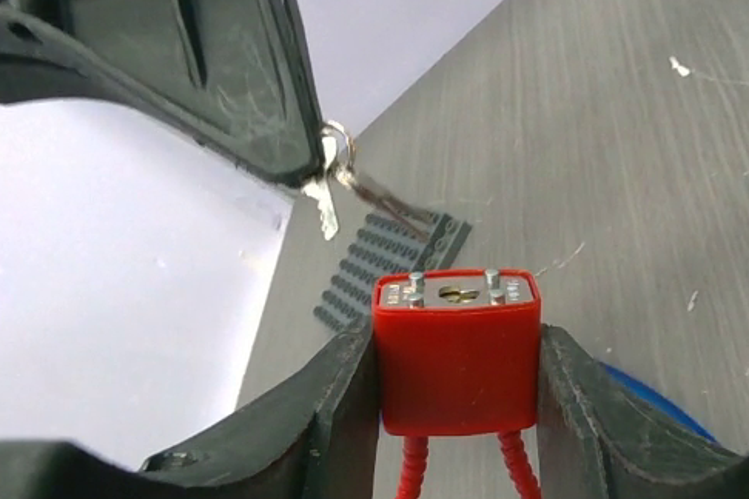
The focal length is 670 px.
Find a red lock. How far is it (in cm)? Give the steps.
Position in the image: (458, 316)
Endpoints: (456, 270), (456, 435)
Size in the image = 435 − 270 = 165 px
Real size ≈ 3.4 cm
Distance = focal length × real size / size in the image = 670 × 3.4 / 165 = 13.8 cm
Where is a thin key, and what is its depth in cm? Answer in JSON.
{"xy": [313, 185], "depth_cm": 16.9}
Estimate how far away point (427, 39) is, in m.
0.745
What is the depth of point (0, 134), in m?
0.693
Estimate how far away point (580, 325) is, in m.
0.367
